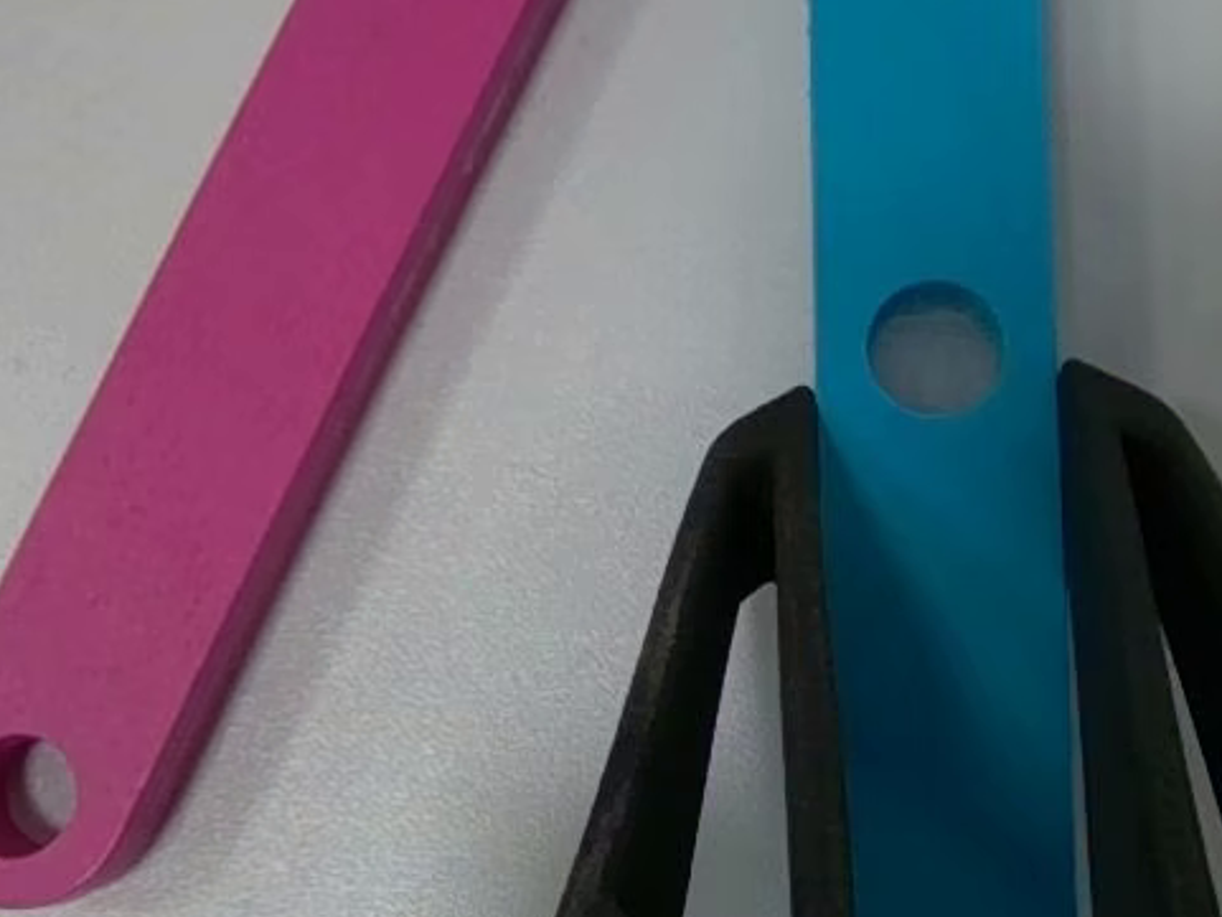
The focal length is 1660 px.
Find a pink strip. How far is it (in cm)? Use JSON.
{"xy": [148, 567], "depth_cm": 12.7}
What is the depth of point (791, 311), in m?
0.13
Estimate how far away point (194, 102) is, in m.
0.14
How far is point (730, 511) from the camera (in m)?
0.12
